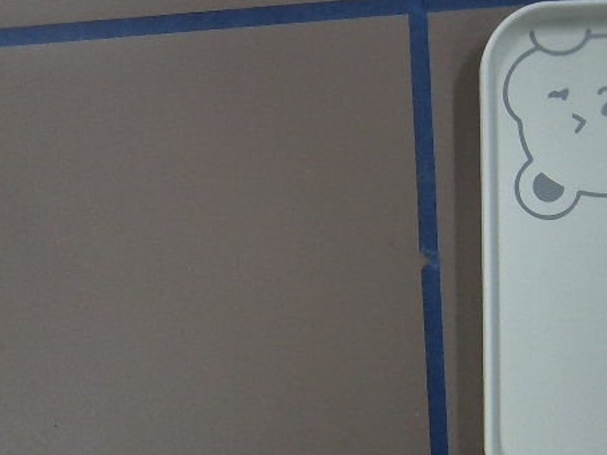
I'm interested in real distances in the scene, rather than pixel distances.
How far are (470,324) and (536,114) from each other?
0.118m

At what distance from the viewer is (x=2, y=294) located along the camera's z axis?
0.340 meters

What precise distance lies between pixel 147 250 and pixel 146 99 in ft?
0.272

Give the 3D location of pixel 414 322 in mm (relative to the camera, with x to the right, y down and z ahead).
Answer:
(61, 52, 344)

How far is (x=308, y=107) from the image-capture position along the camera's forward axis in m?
0.339

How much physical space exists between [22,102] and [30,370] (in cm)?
15.1

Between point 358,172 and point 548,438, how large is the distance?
7.07 inches

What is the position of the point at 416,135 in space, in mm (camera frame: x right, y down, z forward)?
(61, -49, 341)

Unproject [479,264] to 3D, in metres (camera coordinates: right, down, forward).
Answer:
(0.095, 0.020, 0.343)

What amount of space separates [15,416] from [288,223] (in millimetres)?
192

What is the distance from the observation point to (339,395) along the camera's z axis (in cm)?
34.5

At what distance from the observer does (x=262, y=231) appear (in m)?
0.341

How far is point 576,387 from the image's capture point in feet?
1.132

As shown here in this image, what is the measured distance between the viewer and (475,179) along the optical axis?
0.342 meters

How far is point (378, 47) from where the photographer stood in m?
0.339

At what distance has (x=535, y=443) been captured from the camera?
1.134 ft

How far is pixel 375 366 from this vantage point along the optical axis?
1.131 feet

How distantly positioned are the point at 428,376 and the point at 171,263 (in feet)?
0.511
